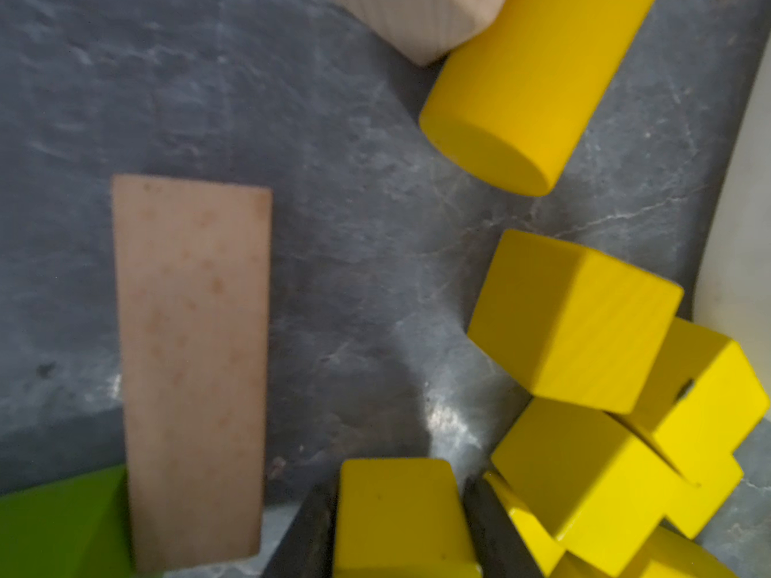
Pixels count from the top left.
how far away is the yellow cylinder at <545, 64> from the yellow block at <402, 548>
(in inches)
3.3 inches.

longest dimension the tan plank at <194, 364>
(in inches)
2.9 inches.

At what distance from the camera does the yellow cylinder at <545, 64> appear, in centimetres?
6.5 centimetres.

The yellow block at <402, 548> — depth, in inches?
2.9 inches.

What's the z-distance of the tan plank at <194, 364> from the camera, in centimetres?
7.2 centimetres.

